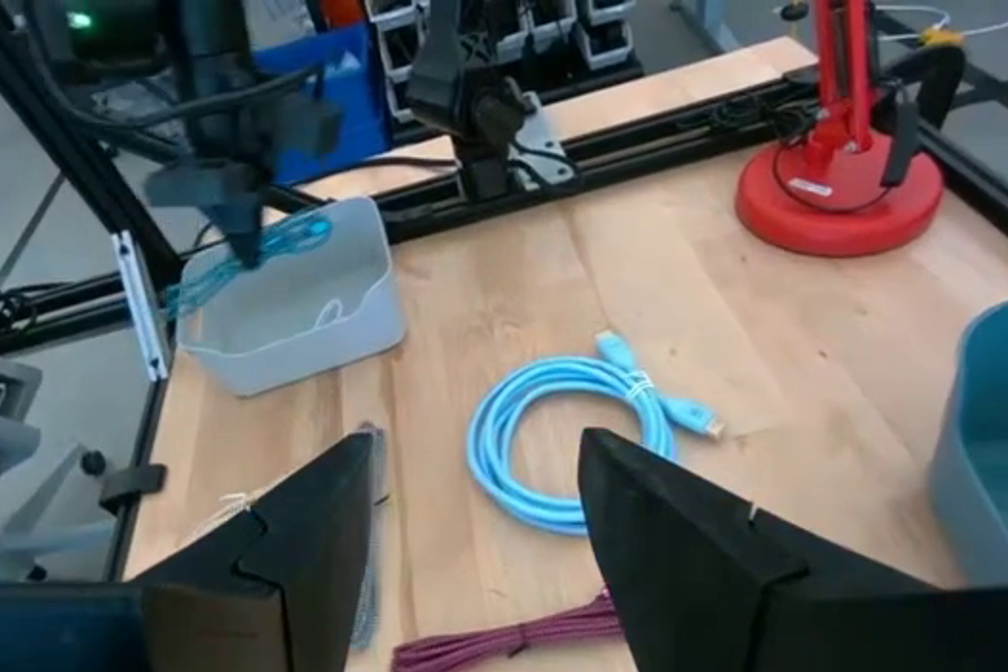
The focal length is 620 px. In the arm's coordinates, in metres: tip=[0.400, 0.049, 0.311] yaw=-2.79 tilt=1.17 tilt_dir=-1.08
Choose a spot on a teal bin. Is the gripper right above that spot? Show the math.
Teal bin: at (982, 393)
Spot straight below the gripper: below the picture
Offset right in the picture ≈ 0.238 m
Offset up in the picture ≈ 0.160 m
Picture right, in the arm's axes = (cos(yaw), sin(yaw)) = (cos(-2.79), sin(-2.79)) = (-0.939, -0.344)
Picture up, in the arm's axes = (-sin(yaw), cos(yaw)) = (0.344, -0.939)
Move = offset right × picture right + offset up × picture up = 0.238 × (-0.939, -0.344) + 0.160 × (0.344, -0.939) = (-0.168, -0.232) m
Goal = tip + move = (0.400, 0.049) + (-0.168, -0.232) = (0.232, -0.183) m
Length of the move = √((-0.168)² + (-0.232)²) = 0.286 m
Lined up (within 0.02 m)? 0.286 ≥ 0.02, so no
